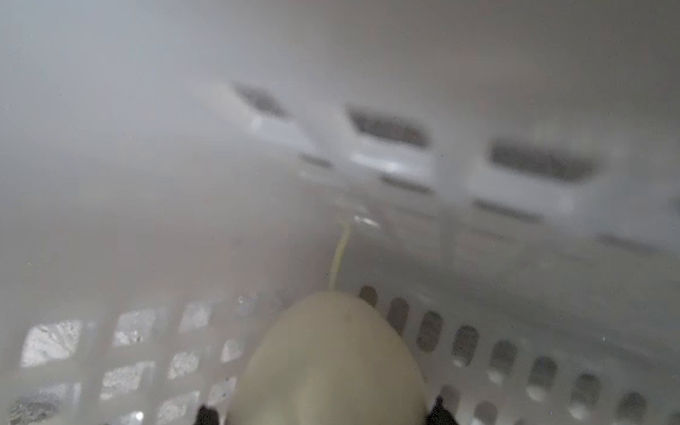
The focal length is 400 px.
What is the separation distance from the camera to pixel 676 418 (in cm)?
9.3

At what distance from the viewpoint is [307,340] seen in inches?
3.22

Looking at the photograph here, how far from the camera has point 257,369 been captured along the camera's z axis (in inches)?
3.24

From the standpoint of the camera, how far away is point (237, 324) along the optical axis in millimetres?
90

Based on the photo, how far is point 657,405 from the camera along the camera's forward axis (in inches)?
3.69

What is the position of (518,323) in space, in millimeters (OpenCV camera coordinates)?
(44, 25, 101)

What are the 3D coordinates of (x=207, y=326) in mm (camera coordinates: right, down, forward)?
(-28, 22, 83)

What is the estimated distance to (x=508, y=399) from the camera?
10.4 centimetres

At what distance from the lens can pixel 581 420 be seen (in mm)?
99

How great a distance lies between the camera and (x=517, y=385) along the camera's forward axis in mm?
104

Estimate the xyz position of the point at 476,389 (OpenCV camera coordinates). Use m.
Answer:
(0.035, 0.043, 0.107)

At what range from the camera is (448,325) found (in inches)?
4.22
